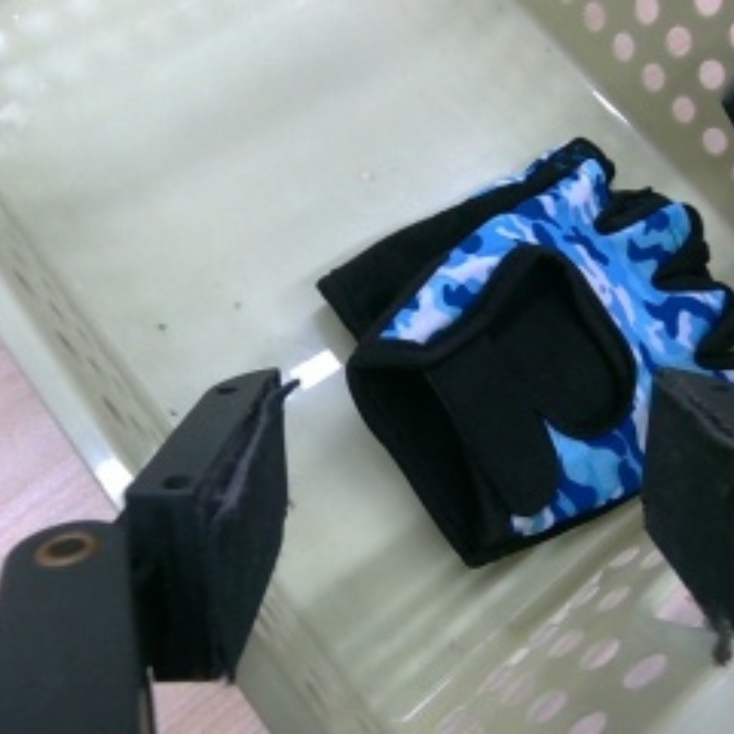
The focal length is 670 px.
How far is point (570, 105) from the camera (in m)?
0.241
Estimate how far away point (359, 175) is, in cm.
21.9
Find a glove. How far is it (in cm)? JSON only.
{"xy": [509, 359], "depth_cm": 17.3}
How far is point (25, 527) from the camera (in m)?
0.171
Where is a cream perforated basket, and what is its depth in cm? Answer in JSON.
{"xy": [157, 154], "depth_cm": 21.0}
